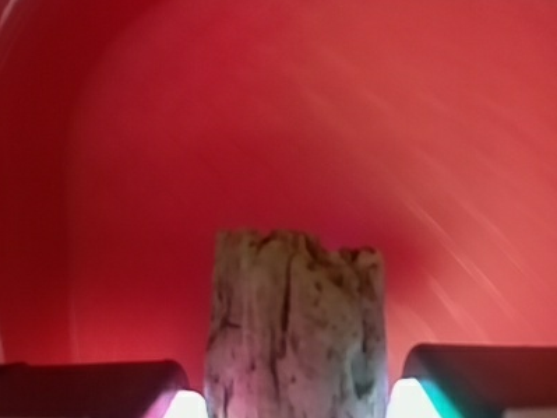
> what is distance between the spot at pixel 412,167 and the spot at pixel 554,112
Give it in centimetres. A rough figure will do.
It comes to 4 cm.
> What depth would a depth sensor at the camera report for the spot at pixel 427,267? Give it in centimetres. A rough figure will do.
I'd estimate 12 cm.
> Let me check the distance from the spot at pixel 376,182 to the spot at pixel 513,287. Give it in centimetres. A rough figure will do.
I get 5 cm.
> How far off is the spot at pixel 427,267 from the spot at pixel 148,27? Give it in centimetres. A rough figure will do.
It comes to 9 cm.
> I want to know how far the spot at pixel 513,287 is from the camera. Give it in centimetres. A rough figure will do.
That's 12 cm.
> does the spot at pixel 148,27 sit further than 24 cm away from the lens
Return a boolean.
false
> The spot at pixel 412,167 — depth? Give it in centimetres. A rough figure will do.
About 12 cm.
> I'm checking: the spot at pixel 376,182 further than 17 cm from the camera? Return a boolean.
false
